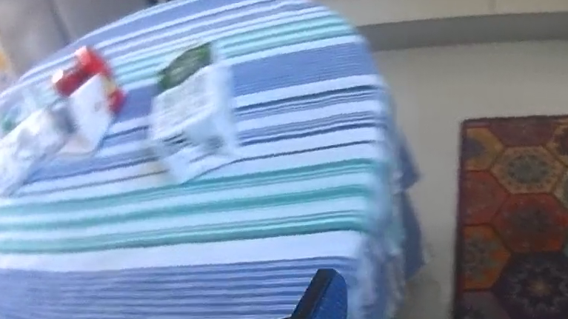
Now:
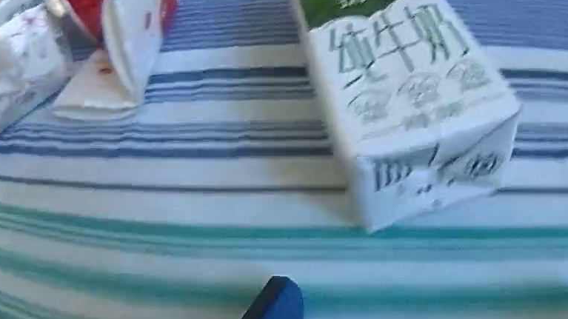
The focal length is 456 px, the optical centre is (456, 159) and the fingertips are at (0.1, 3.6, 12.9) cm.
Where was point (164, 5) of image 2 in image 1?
[113, 97]
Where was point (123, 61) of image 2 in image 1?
[81, 129]
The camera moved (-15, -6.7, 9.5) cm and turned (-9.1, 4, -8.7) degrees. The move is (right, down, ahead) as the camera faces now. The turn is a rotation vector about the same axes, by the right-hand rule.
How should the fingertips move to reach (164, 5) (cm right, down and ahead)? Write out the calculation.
Same point in image 1: (113, 97)
Lens distortion: too large to triangulate
Estimated depth ≈ 16.6 cm
Right of the camera ≈ -13.1 cm
Down from the camera ≈ -6.9 cm
From the fingertips = (right, down, depth) - fingertips = (-13.1, -6.9, 16.6) - (0.1, 3.6, 12.9) = (-13.2, -10.5, 3.7) cm
Would closing now pinch that exact spot? no
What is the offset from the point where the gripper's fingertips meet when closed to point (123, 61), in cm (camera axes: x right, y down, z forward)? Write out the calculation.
Same point in image 1: (81, 129)
Lens distortion: too large to triangulate
Estimated depth ≈ 13.6 cm
Right of the camera ≈ -12.6 cm
Down from the camera ≈ -3.7 cm
From the fingertips = (right, down, depth) - fingertips = (-12.6, -3.7, 13.6) - (0.1, 3.6, 12.9) = (-12.7, -7.3, 0.7) cm
Would closing now pinch that exact spot? no
